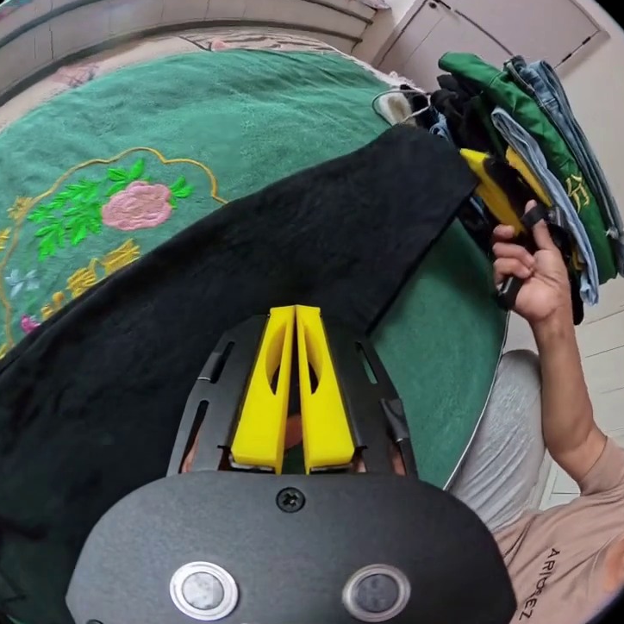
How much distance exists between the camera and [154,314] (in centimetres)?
17.4

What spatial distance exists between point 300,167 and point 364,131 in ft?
0.821

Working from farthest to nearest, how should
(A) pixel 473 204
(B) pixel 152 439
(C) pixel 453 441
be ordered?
(A) pixel 473 204
(C) pixel 453 441
(B) pixel 152 439

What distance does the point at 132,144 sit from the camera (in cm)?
22.8

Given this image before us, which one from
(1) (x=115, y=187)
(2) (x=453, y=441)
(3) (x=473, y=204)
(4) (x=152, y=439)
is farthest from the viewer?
(3) (x=473, y=204)

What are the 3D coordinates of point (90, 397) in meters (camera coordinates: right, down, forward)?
(-0.175, 0.068, 0.134)

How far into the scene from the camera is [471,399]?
32.4 centimetres

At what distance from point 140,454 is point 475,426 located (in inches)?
17.46

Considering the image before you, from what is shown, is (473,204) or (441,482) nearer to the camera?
(441,482)

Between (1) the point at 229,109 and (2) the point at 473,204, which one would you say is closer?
(1) the point at 229,109

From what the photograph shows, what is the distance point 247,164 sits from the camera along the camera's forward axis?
285 millimetres

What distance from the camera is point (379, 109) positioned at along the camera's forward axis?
49.8 cm

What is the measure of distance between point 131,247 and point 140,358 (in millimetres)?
125

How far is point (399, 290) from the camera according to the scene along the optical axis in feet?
1.018

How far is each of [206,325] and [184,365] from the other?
37 mm

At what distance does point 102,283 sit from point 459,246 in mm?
572

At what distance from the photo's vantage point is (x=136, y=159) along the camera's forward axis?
8.87 inches

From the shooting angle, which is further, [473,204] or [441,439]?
[473,204]

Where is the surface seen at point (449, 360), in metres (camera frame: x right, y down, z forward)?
(0.202, 0.070, 0.320)

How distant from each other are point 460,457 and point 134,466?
41.2 centimetres

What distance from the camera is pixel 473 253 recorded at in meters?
0.452

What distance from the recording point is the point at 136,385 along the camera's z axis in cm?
15.4

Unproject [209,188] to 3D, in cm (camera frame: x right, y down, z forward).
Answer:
(-12.2, -14.9, 25.4)
